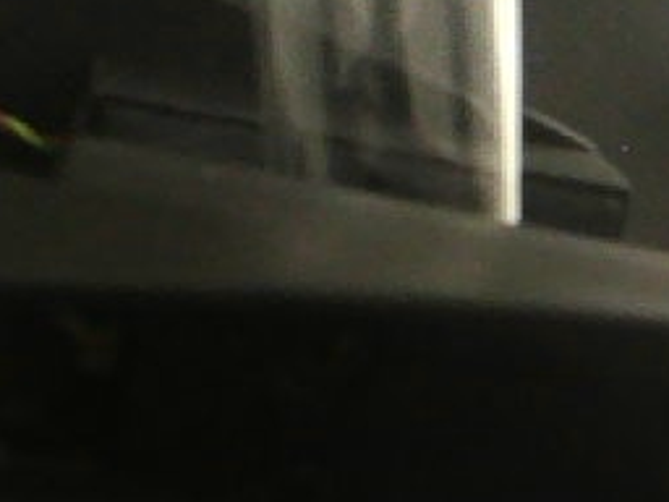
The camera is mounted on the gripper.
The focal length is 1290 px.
Along the camera's viewing axis, point (408, 471) is 7 centimetres out.
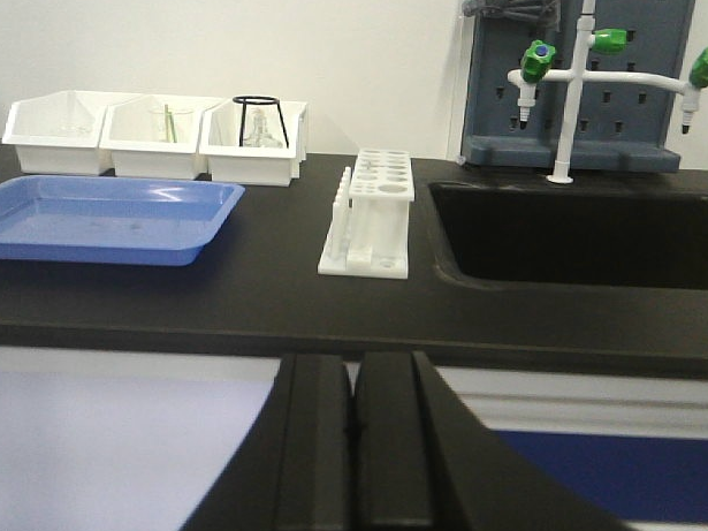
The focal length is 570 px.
Along the camera's viewing axis, point (256, 453) is 9 centimetres out.
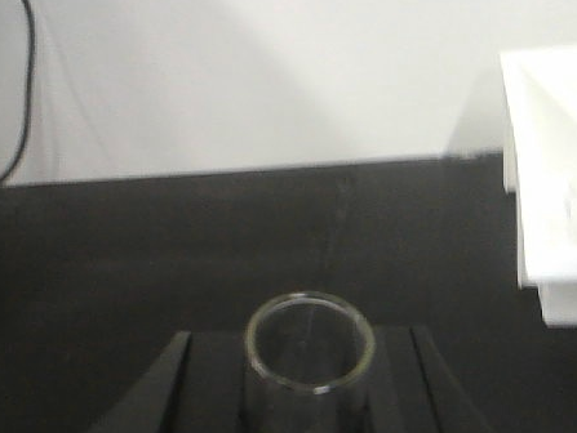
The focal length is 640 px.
Along the camera's viewing axis, point (56, 160) is 76 centimetres out.
